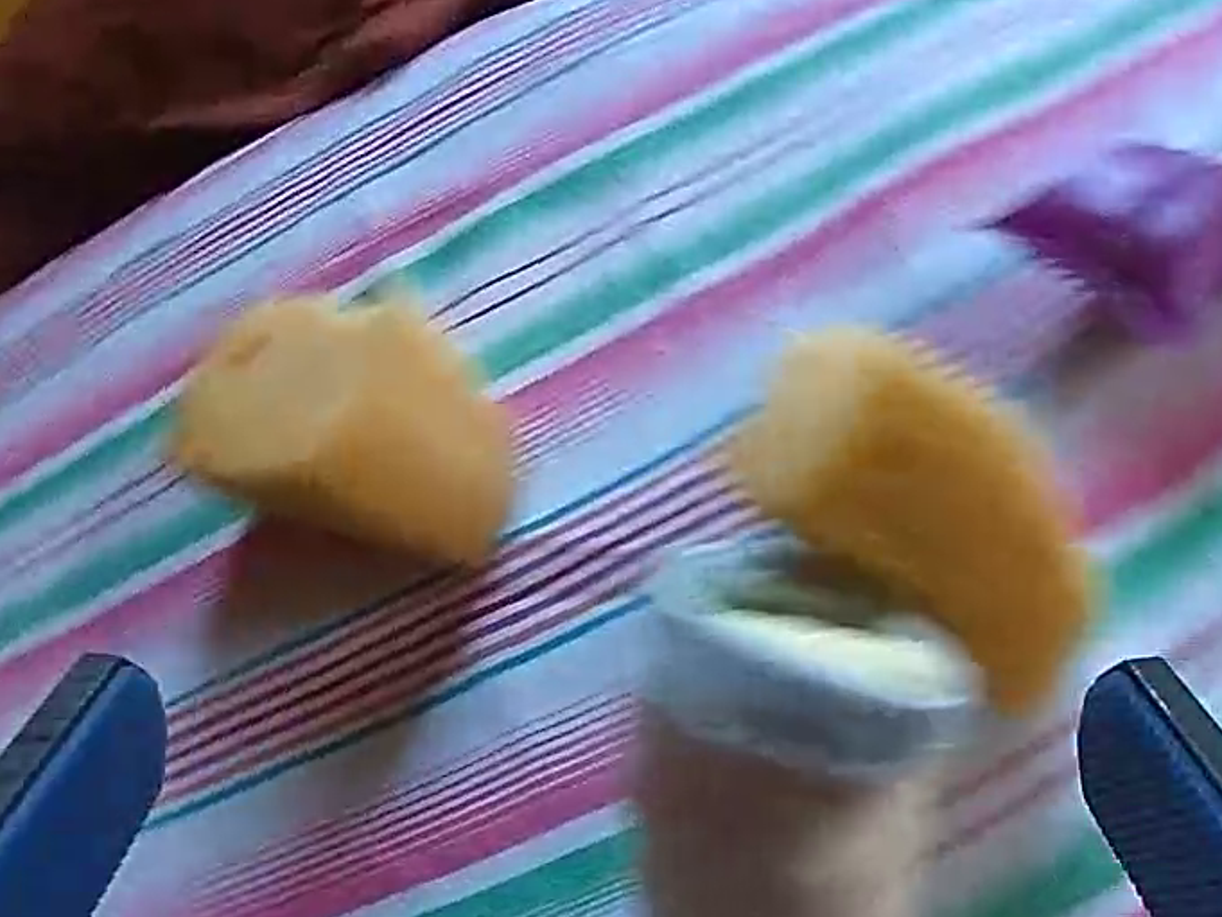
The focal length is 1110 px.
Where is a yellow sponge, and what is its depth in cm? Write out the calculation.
Position in the image: (878, 456)
Endpoints: (871, 576), (1009, 411)
Size in pixels = sqrt((1009 - 871)^2 + (576 - 411)^2) = 215 px
Physical size: about 3.3 cm
Depth = focal length * physical size / size in pixels = 1110 * 3.3 / 215 = 17.0 cm
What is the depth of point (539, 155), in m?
0.34
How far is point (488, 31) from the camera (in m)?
0.39
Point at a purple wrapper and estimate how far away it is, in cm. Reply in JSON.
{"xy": [1158, 228], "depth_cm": 21.4}
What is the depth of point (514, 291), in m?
0.31
